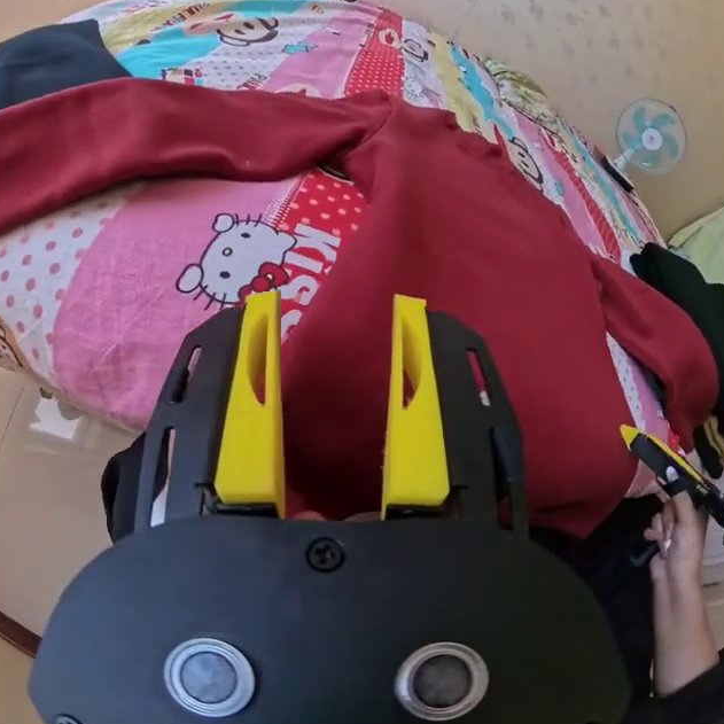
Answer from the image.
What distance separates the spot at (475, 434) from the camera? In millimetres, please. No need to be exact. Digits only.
79
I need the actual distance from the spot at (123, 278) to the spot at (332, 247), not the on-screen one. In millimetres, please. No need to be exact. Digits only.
172
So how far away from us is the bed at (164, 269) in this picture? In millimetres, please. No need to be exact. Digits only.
201
